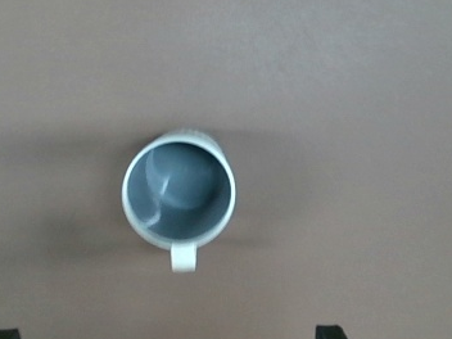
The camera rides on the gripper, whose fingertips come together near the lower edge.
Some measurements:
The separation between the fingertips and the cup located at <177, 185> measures 292 millimeters.
